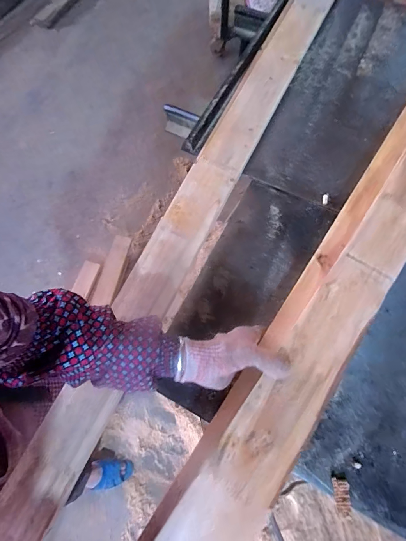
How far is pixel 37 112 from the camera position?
1589 millimetres

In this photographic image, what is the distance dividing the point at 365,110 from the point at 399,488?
0.662 metres

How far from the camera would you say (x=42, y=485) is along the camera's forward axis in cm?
39.4

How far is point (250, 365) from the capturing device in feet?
1.280

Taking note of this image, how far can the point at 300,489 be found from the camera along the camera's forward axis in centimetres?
105.8

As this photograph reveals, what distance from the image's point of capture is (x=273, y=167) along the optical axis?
0.595 metres

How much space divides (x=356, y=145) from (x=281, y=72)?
8.46 inches

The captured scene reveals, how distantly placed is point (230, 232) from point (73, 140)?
1.366m

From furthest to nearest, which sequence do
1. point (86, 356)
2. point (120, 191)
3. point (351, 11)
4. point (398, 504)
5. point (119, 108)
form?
point (119, 108), point (120, 191), point (351, 11), point (398, 504), point (86, 356)

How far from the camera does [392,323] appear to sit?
1.595 feet

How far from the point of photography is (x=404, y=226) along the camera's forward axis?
464 millimetres

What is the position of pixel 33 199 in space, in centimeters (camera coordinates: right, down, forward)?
(-82.5, -34.6, 147.1)

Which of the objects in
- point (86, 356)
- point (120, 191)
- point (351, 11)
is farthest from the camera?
point (120, 191)

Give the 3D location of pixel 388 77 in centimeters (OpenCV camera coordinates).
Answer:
(39.0, -40.6, 65.4)

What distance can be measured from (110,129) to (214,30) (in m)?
0.769

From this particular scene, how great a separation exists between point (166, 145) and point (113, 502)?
1.522m

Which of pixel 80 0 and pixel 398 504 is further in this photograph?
pixel 80 0

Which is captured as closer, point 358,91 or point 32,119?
point 358,91

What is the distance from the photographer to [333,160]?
0.594 meters

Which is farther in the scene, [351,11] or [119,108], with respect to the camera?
[119,108]

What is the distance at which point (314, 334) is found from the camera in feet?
1.346

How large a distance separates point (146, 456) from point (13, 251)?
40.53 inches

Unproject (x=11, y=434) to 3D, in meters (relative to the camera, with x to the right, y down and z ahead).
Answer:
(-0.289, 0.247, 0.454)
